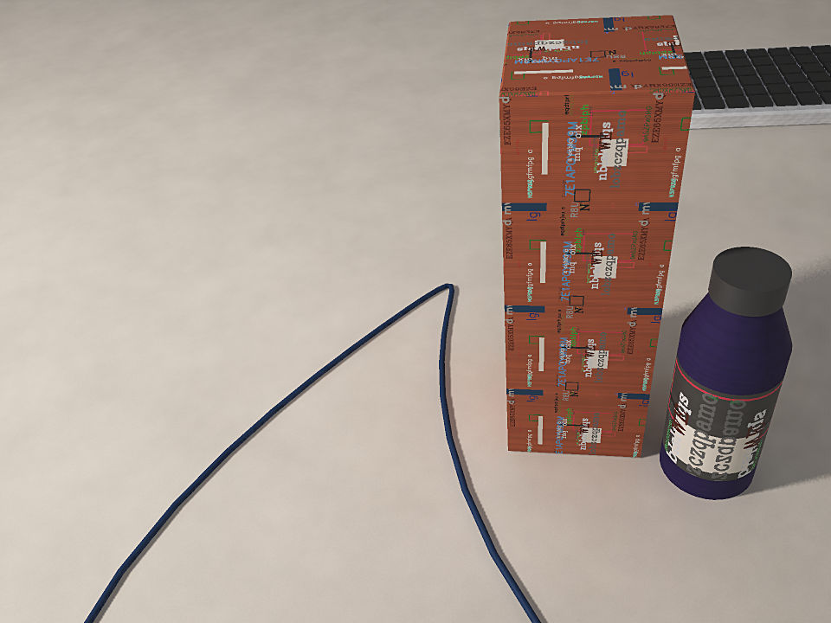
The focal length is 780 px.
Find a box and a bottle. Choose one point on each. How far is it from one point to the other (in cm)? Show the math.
Box: pixel (588, 224), depth ≈ 31.3 cm
Bottle: pixel (728, 375), depth ≈ 32.6 cm
Offset in the image plane ≈ 8.8 cm
Depth offset = 32.6 - 31.3 = 1.3 cm
Straight-line distance = √(offset in the image plane² + depth offset²) = √(8.8² + 1.3²) = 8.9 cm
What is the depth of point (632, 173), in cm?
29.5
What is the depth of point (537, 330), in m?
0.354
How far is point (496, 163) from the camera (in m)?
0.641
